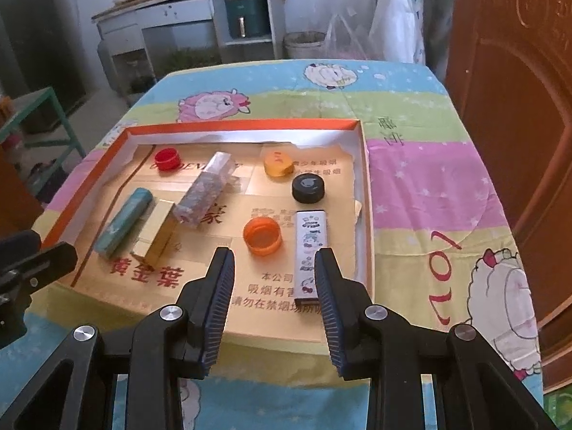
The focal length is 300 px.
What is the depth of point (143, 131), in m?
0.359
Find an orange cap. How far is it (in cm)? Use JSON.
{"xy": [262, 235], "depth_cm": 23.5}
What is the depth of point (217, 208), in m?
0.271
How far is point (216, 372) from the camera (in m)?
0.167
